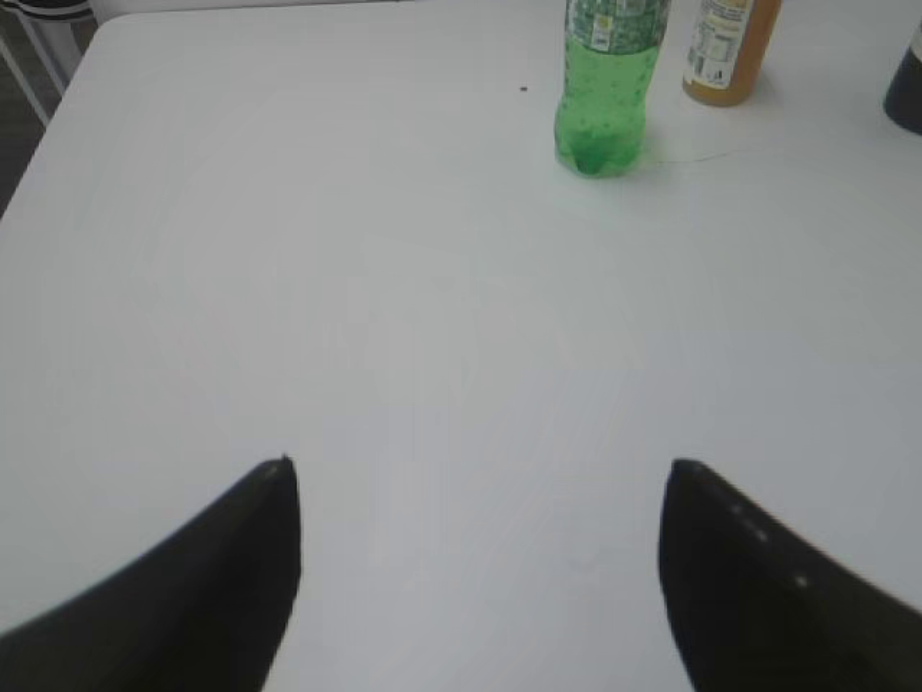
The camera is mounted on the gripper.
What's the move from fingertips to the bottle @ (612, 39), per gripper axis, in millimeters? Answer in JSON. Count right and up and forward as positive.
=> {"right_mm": 83, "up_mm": 84, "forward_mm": 354}
